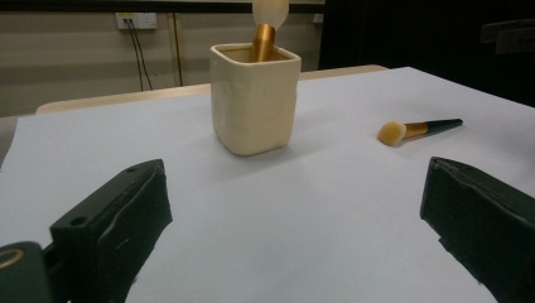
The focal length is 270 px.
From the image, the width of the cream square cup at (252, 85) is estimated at 0.094 meters.
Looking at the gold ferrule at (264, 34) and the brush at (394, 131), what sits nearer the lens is the gold ferrule.
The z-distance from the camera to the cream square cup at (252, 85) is 0.265 meters.
